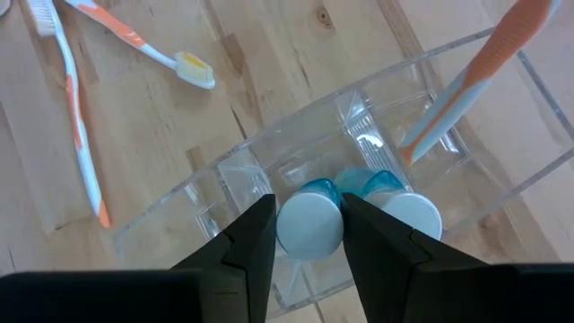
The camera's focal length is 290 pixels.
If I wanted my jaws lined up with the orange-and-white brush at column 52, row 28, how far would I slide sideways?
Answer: The lateral offset of the orange-and-white brush at column 52, row 28 from the gripper fingertips is 191 mm left.
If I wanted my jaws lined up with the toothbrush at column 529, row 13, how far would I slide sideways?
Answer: The lateral offset of the toothbrush at column 529, row 13 from the gripper fingertips is 71 mm right.
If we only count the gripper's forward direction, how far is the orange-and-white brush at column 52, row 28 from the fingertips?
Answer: The approach-axis offset between the TCP and the orange-and-white brush at column 52, row 28 is 149 mm.
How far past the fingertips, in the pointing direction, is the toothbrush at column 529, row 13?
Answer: Moving straight along its axis, the tool tip reaches the level of the toothbrush at column 529, row 13 after 12 mm.
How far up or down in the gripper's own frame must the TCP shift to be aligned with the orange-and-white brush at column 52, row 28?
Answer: The up/down offset of the orange-and-white brush at column 52, row 28 from the tool axis, in gripper coordinates, is 72 mm up.
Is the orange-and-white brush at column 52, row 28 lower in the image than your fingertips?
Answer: No.
